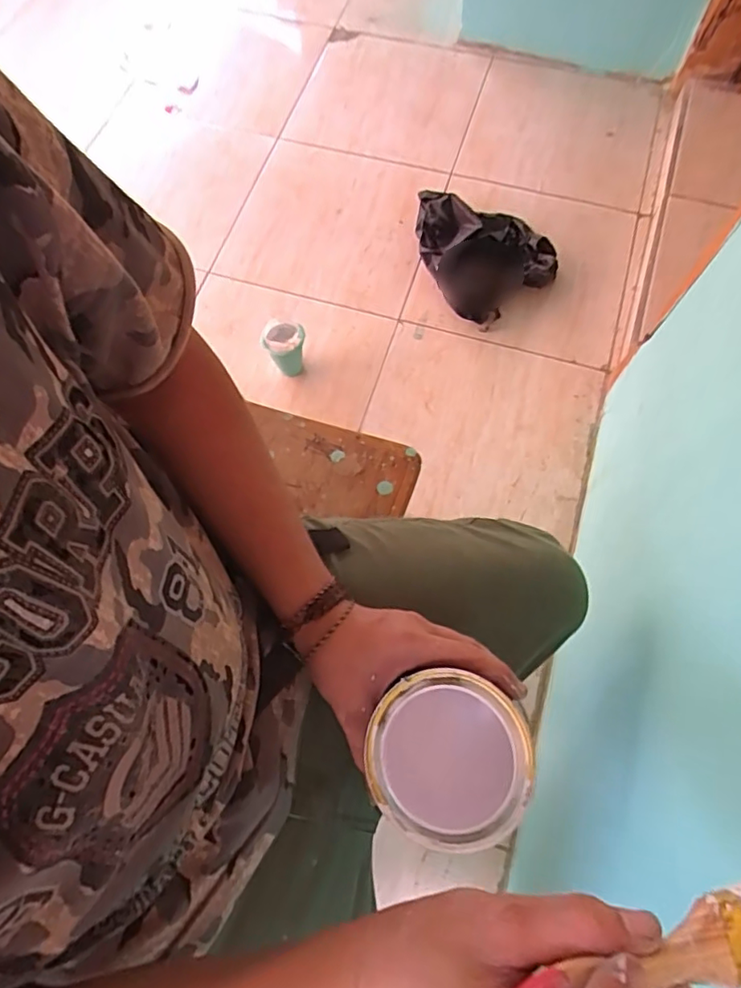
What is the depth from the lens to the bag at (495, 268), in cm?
110.3
